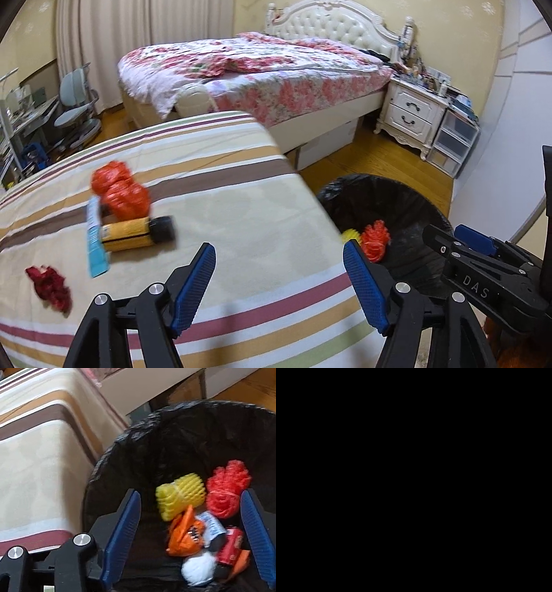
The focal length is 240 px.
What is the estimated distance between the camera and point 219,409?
0.914 ft

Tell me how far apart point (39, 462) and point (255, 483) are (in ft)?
0.867

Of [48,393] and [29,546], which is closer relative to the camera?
[29,546]

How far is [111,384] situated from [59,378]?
1.454 ft

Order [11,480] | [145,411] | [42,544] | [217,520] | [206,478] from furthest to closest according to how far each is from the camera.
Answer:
[145,411]
[206,478]
[217,520]
[11,480]
[42,544]

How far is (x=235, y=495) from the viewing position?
291 mm

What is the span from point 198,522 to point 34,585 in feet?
0.822

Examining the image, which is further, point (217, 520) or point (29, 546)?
point (217, 520)

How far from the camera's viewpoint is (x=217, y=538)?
0.274 m

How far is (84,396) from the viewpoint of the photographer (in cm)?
31.6

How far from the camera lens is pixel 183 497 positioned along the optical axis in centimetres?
30.5

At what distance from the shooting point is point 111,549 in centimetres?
8.0

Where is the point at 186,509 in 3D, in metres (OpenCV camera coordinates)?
(0.063, 0.040, 0.306)

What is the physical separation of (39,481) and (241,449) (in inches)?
10.12

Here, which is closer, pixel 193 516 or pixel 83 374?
pixel 193 516

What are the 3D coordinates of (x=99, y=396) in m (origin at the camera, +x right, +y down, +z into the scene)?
(-0.070, -0.138, 0.381)

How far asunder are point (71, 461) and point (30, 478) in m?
0.048

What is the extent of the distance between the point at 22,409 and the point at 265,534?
0.957 ft

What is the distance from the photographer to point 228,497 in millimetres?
291

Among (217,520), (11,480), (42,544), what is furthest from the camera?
(217,520)

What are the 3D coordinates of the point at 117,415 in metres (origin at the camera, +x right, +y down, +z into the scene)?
(-0.041, -0.120, 0.436)

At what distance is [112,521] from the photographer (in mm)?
97

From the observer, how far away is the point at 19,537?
0.534 ft
